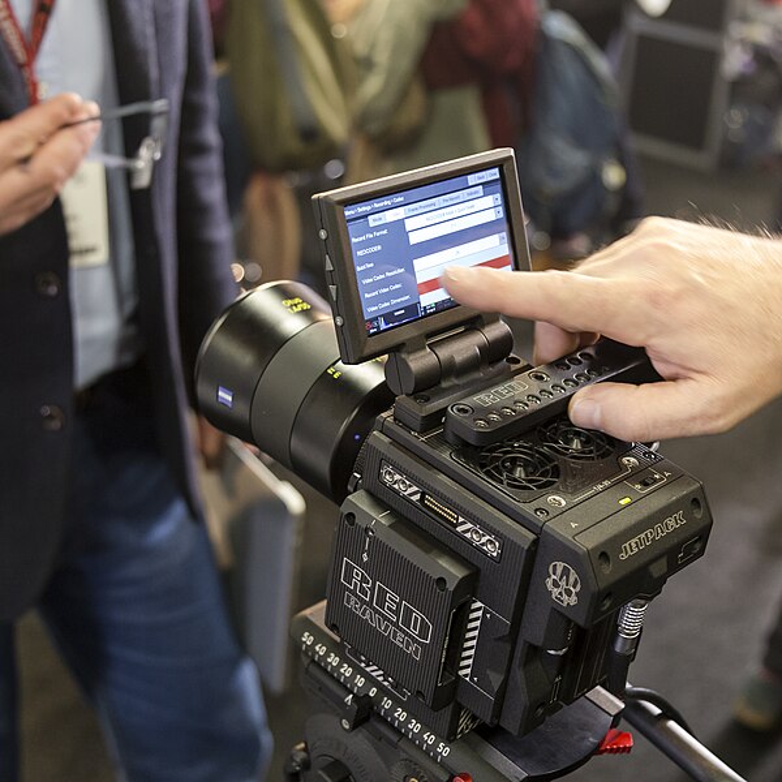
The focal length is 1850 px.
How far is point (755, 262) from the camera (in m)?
1.147
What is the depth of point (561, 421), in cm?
112.5
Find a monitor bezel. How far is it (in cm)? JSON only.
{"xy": [347, 269], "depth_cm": 109.3}
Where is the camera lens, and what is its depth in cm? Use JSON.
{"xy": [289, 383], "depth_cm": 120.0}
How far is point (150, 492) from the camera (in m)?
1.763
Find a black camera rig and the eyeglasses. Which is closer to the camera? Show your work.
Black camera rig: pixel (452, 494), depth: about 106.6 cm
Eyeglasses: pixel (146, 144), depth: about 157.1 cm
Depths: 106.6 < 157.1
Closer: black camera rig
